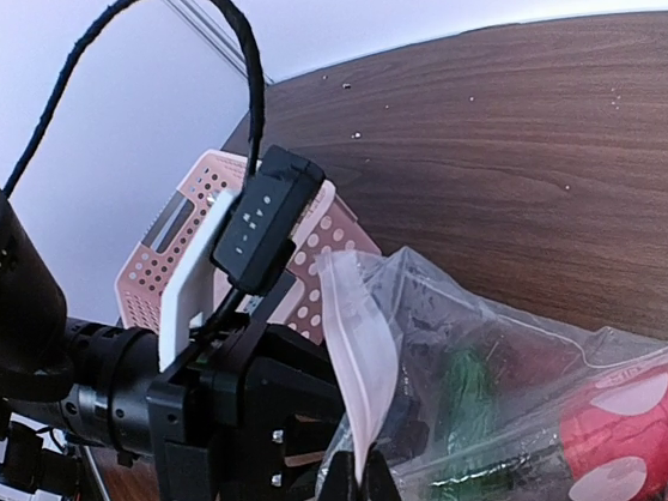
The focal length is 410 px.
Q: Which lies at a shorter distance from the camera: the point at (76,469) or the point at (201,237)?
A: the point at (201,237)
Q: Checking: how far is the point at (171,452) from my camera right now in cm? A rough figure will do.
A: approximately 11 cm
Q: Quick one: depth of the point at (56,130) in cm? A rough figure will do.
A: approximately 56 cm
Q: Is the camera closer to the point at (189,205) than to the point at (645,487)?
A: no
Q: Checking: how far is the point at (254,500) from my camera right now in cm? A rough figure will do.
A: approximately 14 cm
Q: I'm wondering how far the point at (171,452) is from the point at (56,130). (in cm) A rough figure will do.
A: approximately 66 cm
